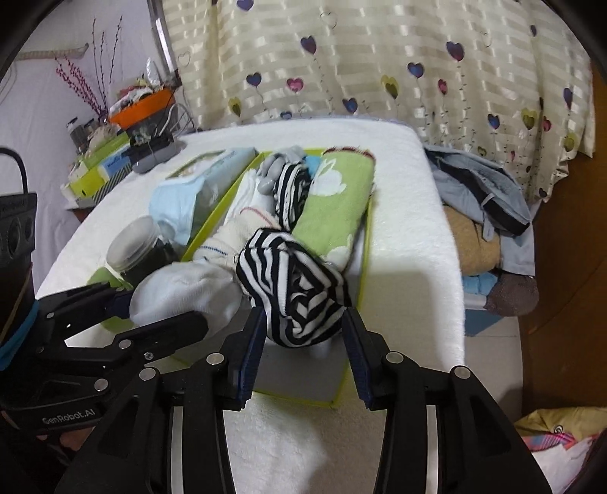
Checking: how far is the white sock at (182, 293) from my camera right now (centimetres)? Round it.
Maybe 12 cm.
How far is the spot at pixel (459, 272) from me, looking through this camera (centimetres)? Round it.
It's roughly 17 cm from the lens.
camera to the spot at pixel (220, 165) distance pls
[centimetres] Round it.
Approximately 25 cm.
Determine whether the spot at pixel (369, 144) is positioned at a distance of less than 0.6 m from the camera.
Yep
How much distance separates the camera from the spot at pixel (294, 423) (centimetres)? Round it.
It's roughly 12 cm from the lens.
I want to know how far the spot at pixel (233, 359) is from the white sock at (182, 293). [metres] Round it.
roughly 0.07 m
